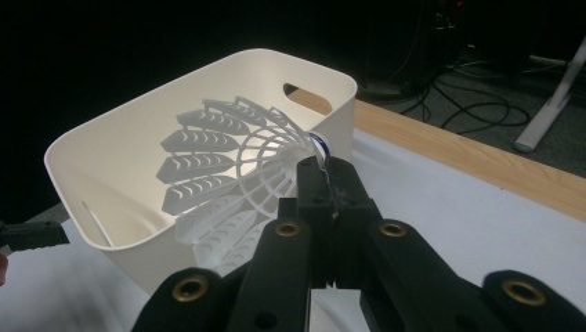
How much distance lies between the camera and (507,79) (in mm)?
1627

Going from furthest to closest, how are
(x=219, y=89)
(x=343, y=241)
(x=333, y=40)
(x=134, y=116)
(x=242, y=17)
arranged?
1. (x=333, y=40)
2. (x=242, y=17)
3. (x=219, y=89)
4. (x=134, y=116)
5. (x=343, y=241)

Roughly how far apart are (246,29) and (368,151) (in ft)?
3.855

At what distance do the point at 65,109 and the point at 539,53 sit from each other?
7.421 ft

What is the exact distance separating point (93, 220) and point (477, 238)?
0.371 meters

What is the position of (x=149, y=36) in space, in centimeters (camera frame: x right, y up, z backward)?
(-53.3, 48.1, -111.7)

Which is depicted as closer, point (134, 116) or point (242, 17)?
point (134, 116)

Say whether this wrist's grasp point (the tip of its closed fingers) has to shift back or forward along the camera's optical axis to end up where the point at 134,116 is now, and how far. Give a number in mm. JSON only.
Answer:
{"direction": "forward", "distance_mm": 207}

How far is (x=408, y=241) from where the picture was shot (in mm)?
67

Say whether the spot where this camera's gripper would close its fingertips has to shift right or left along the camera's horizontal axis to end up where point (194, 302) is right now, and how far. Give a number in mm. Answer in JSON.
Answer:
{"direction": "left", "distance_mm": 27}

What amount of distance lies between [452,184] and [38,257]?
51.6cm

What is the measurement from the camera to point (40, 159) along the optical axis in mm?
1053

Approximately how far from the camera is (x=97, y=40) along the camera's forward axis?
101.2cm

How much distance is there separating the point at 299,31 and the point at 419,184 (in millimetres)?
1417

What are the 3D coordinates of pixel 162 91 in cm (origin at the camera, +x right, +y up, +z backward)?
(-14.2, 8.0, -32.7)

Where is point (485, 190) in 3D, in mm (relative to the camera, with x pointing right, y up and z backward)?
(231, -30, -356)

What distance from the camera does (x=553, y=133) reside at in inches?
50.89

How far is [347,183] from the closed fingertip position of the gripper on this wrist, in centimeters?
2.0

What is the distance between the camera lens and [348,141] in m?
0.306

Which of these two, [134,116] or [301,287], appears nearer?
[301,287]

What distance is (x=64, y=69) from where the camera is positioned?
38.67 inches

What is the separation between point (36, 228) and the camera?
241 millimetres

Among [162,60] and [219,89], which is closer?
[219,89]

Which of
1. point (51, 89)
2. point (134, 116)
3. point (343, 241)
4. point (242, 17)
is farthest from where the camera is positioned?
point (242, 17)

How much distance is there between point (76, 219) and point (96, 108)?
1.097 meters

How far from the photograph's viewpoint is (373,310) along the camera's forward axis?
7.0 centimetres

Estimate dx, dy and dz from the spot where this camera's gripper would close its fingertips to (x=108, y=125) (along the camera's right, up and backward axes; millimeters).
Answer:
(-196, 47, -191)
